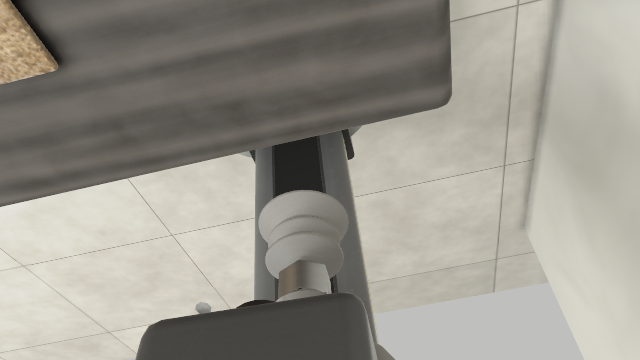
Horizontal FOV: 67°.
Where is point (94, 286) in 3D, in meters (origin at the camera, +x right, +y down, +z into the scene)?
(-0.922, 0.435, 1.987)

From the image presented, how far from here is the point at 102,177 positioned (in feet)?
1.54

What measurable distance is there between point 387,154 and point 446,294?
102.2cm

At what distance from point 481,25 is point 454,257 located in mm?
1092

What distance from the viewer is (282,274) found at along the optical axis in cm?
11.8

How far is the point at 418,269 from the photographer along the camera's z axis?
82.52 inches

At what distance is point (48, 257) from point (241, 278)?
730mm

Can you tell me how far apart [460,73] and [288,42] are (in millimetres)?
1073

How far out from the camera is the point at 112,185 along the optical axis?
5.127 feet

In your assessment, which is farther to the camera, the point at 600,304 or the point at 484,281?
the point at 484,281

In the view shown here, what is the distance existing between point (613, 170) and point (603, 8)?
36.0 centimetres

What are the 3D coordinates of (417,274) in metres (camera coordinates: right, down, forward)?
(0.426, 0.413, 2.126)

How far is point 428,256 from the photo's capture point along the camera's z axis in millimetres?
2026

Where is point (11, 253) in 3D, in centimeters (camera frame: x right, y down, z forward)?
(-113.0, 26.9, 178.1)

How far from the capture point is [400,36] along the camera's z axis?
38.2 cm

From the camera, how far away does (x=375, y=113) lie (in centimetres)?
43.7

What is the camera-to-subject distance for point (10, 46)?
34.8cm

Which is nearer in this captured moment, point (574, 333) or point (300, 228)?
point (300, 228)

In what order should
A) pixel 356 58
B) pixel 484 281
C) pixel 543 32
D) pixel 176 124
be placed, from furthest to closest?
pixel 484 281
pixel 543 32
pixel 176 124
pixel 356 58

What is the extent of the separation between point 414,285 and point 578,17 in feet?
4.52

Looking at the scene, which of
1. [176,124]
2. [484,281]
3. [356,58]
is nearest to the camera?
[356,58]

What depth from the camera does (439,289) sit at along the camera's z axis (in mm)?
2241
